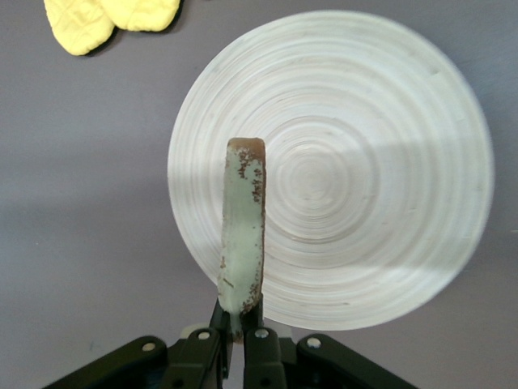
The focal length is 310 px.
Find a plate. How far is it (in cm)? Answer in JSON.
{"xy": [388, 162], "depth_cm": 29.4}
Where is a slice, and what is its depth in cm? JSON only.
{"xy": [243, 243], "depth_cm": 12.4}
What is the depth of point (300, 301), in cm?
33.3
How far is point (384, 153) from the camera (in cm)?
29.3
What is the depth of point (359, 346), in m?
0.354
